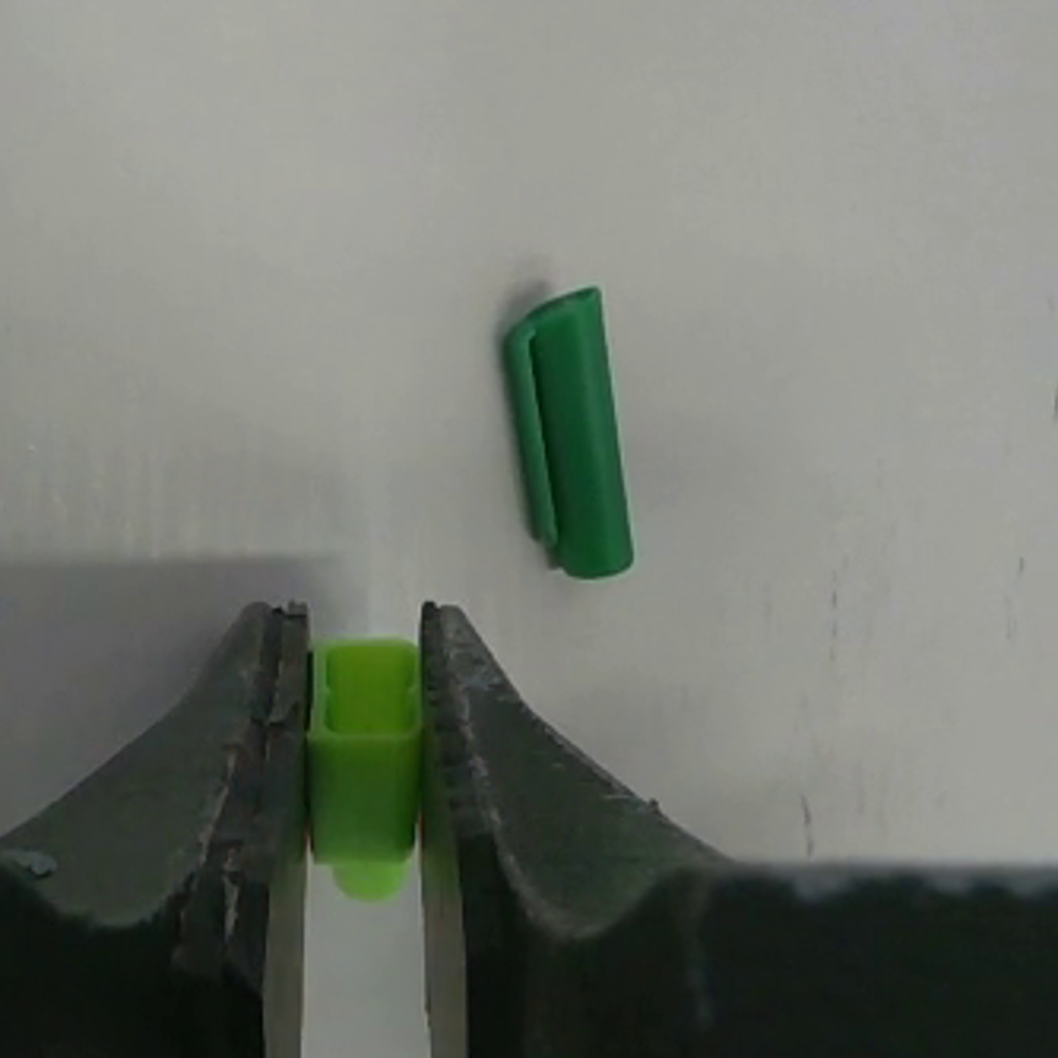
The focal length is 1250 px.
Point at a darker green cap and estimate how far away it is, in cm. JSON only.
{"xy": [565, 432], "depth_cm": 17.6}
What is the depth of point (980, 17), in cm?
28.2
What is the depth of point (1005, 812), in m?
0.30
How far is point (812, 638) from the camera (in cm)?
23.9
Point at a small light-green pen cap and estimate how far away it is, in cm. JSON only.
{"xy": [365, 771], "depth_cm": 11.8}
